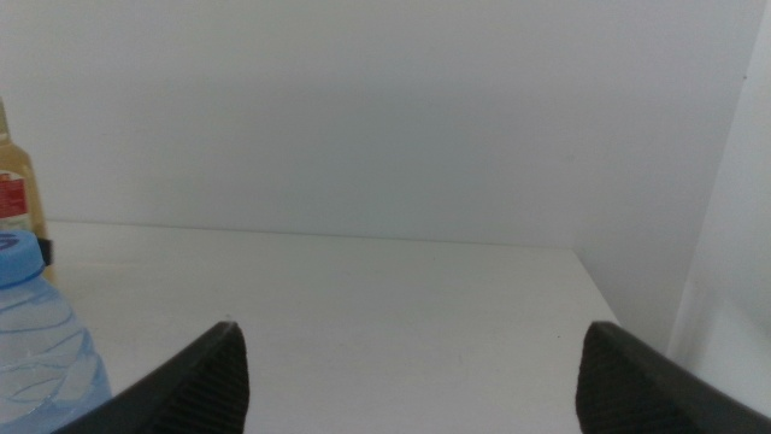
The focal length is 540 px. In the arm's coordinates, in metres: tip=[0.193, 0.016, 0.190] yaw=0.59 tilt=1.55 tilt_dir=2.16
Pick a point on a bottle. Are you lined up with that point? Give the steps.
Bottle: pixel (54, 385)
Where the gripper would land if it went straight down: below the picture
Error right in the picture: about -0.142 m
Error up in the picture: about 0.092 m
Picture right, in the arm's axes = (cos(yaw), sin(yaw)) = (cos(0.59), sin(0.59)) = (0.831, 0.556)
Picture up, in the arm's axes = (-sin(yaw), cos(yaw)) = (-0.556, 0.831)
Move = error right * picture right + error up * picture up = -0.142 * (0.831, 0.556) + 0.092 * (-0.556, 0.831) = (-0.169, -0.003) m
New position = tip + move = (0.193, 0.016) + (-0.169, -0.003) = (0.024, 0.013) m
Length of the move = sqrt((-0.169)^2 + (-0.003)^2) = 0.169 m
Lined up (within 0.02 m)? 0.169 >= 0.02, so no
